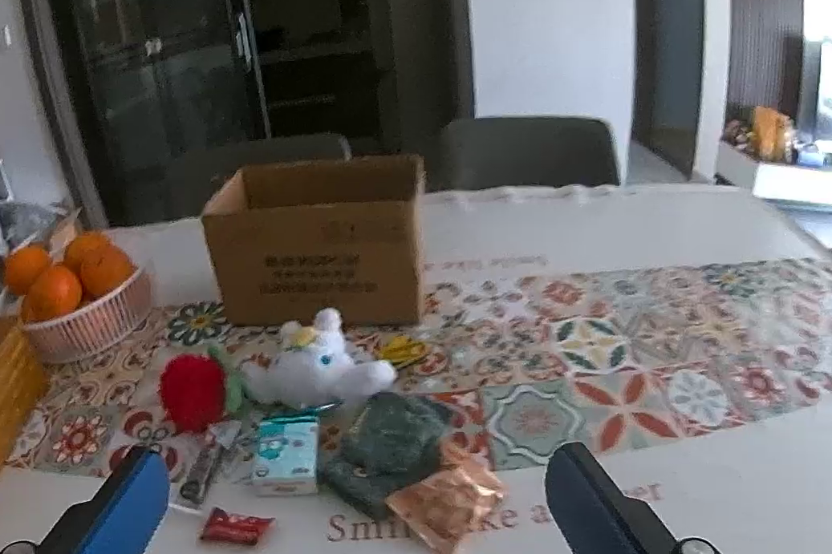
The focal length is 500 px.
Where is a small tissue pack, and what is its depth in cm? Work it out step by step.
Location: (286, 454)
Edge pixels: (254, 452), (318, 454)
Size in the image = √((318 − 254)² + (454 − 452)²) = 64 px
True size ≈ 5.4 cm
Depth = focal length × true size / size in the image = 500 × 5.4 / 64 = 42.2 cm
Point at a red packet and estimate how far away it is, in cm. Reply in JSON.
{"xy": [237, 527], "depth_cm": 34.9}
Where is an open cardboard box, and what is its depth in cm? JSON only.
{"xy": [321, 248], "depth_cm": 51.2}
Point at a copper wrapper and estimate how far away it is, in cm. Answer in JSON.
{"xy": [449, 501], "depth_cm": 34.0}
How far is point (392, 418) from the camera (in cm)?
41.1
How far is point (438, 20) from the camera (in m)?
1.557
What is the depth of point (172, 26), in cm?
147.5
